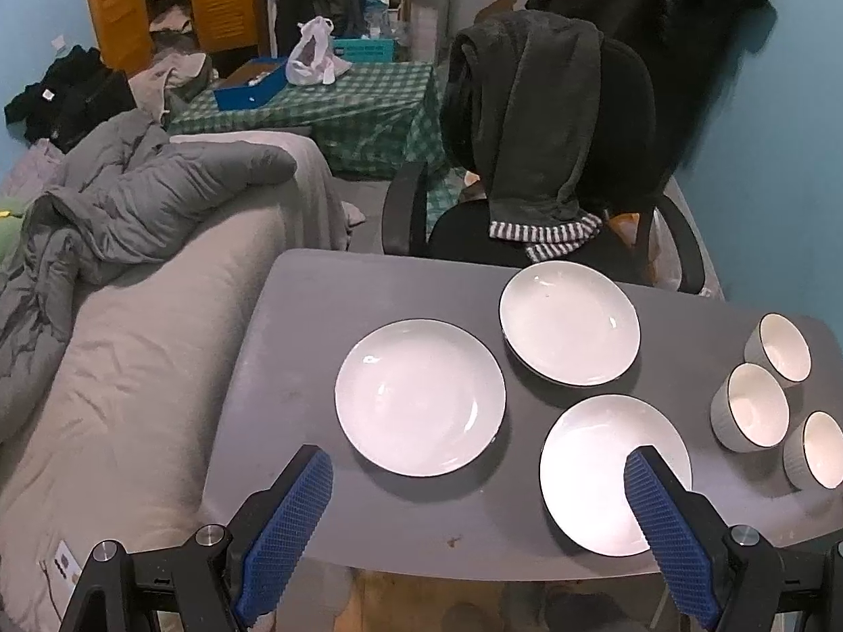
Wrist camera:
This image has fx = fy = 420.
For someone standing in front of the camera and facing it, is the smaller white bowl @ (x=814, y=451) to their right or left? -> left
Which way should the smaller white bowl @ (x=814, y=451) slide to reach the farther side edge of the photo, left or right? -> left
